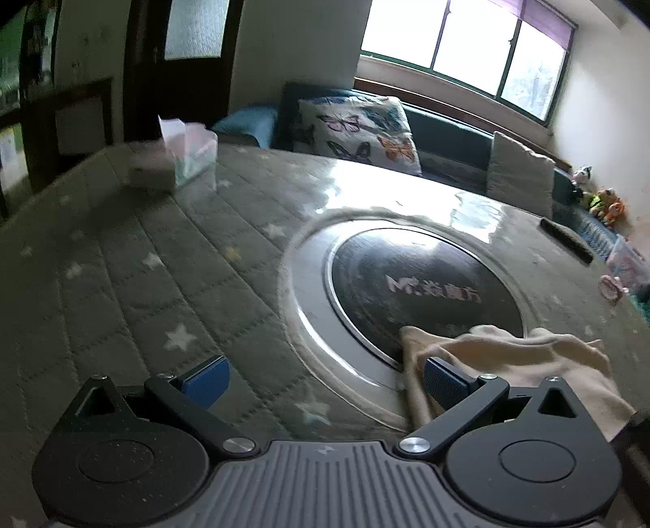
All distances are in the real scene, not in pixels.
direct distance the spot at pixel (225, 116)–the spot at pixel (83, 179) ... 170.0 centimeters
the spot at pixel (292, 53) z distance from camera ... 143.3 centimeters
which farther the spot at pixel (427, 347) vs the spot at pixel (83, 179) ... the spot at pixel (83, 179)
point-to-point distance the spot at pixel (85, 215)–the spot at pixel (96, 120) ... 222.7 centimeters
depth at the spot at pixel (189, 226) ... 29.9 centimeters
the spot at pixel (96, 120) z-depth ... 151.3 centimeters
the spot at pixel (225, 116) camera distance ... 171.7 centimeters
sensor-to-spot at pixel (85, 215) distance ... 28.1 centimeters
